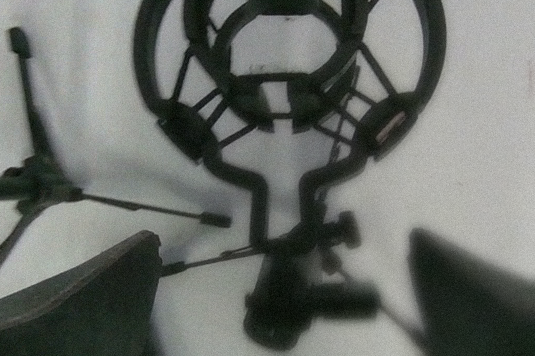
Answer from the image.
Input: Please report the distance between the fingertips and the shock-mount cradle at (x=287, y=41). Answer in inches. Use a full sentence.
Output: From the fingertips, the distance to the shock-mount cradle at (x=287, y=41) comes to 8.0 in.
